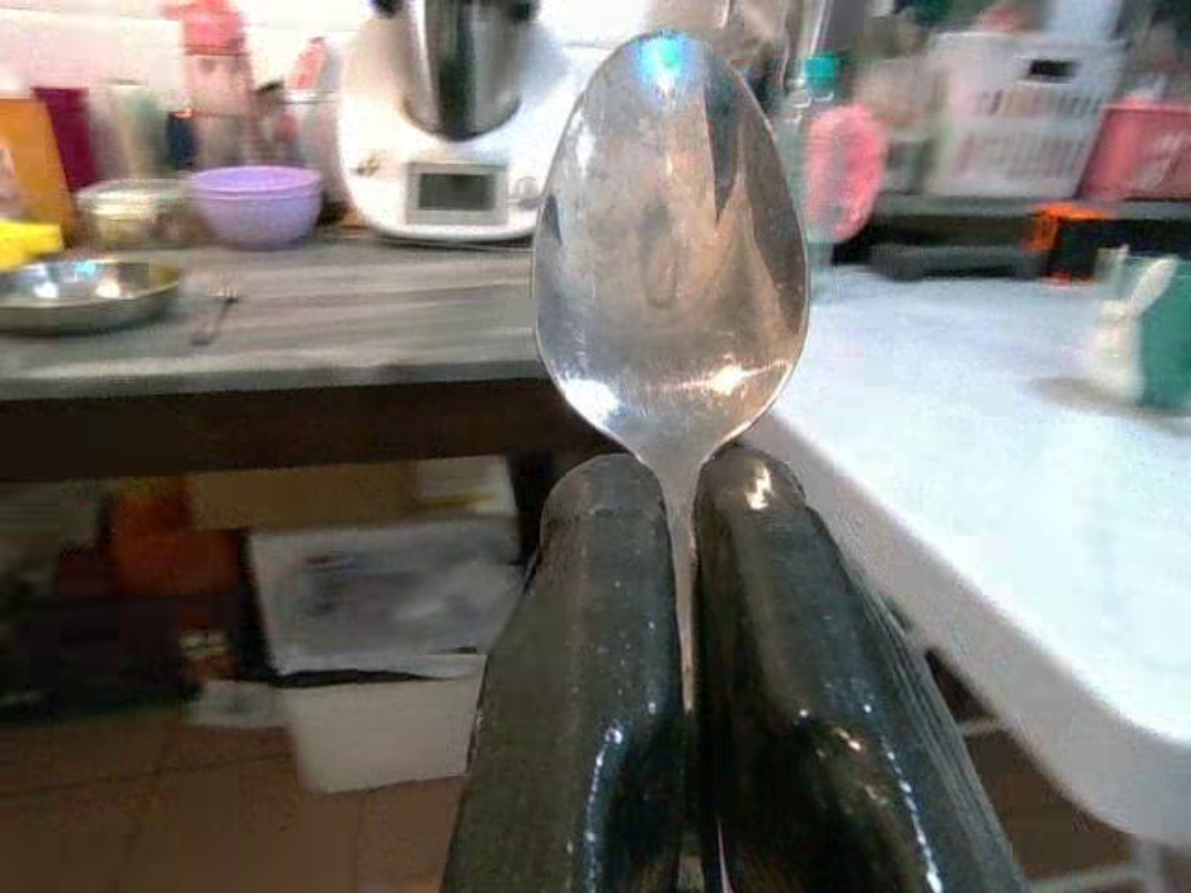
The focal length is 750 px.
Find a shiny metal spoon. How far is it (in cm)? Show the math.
Pixel: (670, 244)
Edge pixels: (548, 369), (791, 369)
Size in pixels = 791 − 548 = 243 px
Actual size ≈ 3.8 cm
Distance from the camera = focal length × actual size ÷ size in pixels = 750 × 3.8 ÷ 243 = 11.7 cm
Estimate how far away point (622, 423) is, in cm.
11.5
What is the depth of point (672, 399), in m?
0.115
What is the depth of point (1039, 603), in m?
0.306
